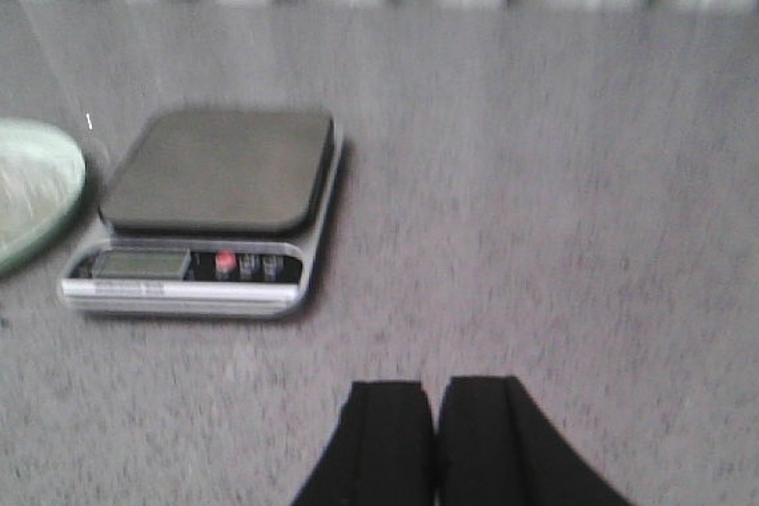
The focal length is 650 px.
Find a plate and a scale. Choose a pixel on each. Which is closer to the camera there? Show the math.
Plate: pixel (41, 160), depth ~ 50.0 cm
Scale: pixel (207, 229), depth ~ 41.0 cm
Depths: 41.0 < 50.0
Closer: scale
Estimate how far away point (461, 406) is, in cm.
10.1
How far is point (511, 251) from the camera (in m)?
0.437
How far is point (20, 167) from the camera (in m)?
0.498
